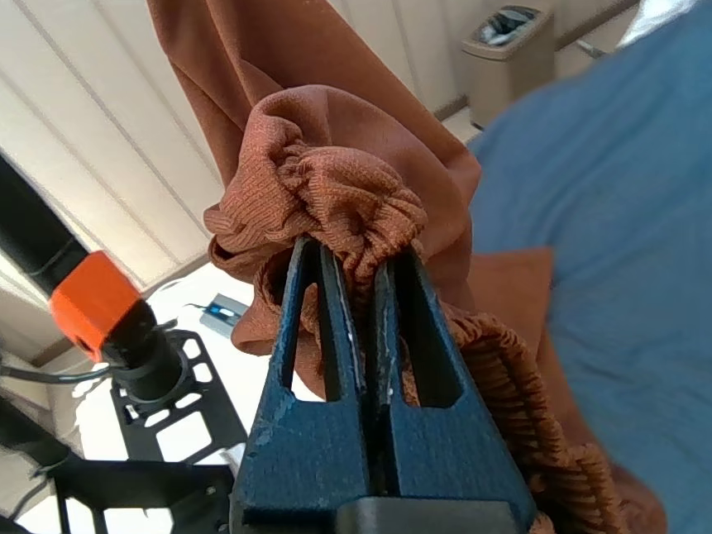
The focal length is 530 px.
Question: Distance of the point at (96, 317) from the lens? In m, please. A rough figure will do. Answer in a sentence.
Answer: The point at (96, 317) is at a depth of 0.59 metres.

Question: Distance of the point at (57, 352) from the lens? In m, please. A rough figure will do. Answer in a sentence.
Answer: The point at (57, 352) is at a depth of 1.76 metres.

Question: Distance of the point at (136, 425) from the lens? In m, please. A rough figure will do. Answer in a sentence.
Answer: The point at (136, 425) is at a depth of 0.71 metres.

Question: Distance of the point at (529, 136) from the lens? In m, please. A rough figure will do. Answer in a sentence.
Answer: The point at (529, 136) is at a depth of 0.75 metres.

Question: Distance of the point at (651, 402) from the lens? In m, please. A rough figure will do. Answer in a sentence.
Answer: The point at (651, 402) is at a depth of 0.52 metres.

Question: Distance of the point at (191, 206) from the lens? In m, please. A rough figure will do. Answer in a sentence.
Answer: The point at (191, 206) is at a depth of 1.64 metres.

